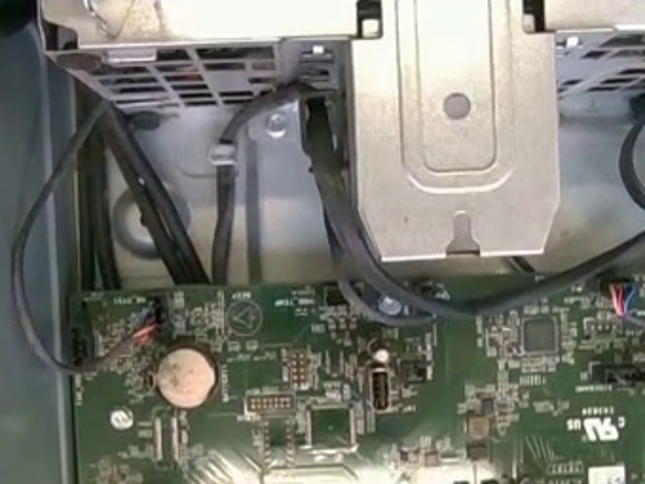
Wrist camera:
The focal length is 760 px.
The range from the camera to the surface at (325, 386) is 26.1 centimeters.
The surface at (450, 260) lies at roughly 27.0 centimeters from the camera.
The camera depth at the surface at (293, 346) is 26.1 centimeters.
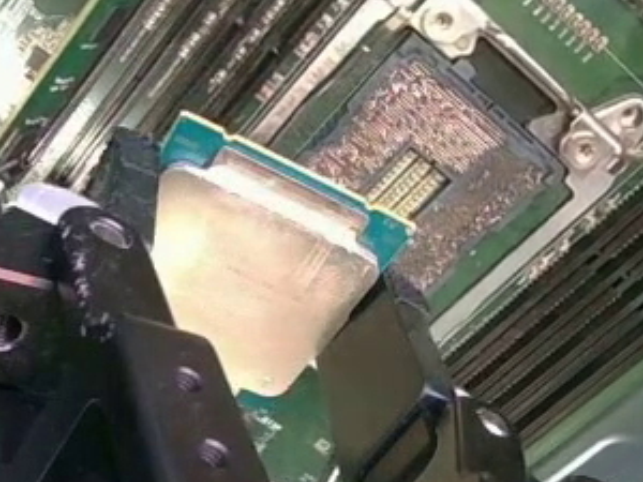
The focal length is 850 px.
The range from the camera to the surface at (221, 168) is 13.9 centimeters.
The surface at (241, 133) lies at roughly 20.8 centimeters from the camera.
The camera depth at the surface at (262, 110) is 20.6 centimeters.
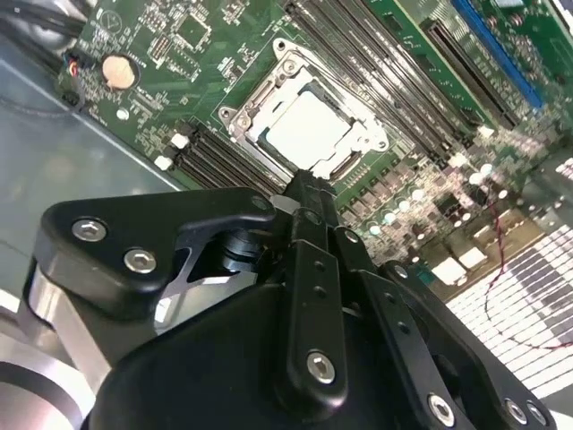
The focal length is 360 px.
The range from the camera to the surface at (451, 285) is 27.4 centimeters.
The surface at (524, 240) lies at roughly 24.8 centimeters from the camera.
The camera depth at the surface at (266, 287) is 8.7 centimeters.
